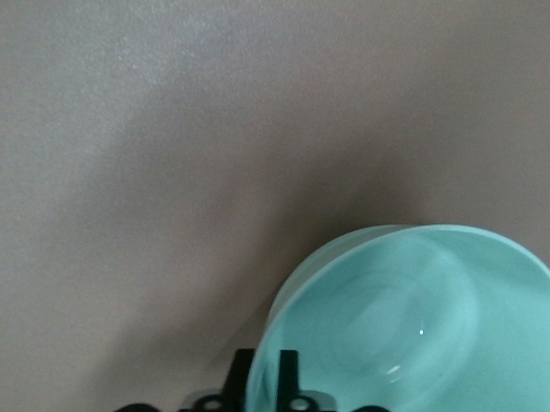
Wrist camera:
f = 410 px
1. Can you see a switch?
no
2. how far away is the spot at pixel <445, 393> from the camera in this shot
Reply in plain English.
I'd say 16.2 cm.
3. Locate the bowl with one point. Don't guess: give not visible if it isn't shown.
<425, 332>
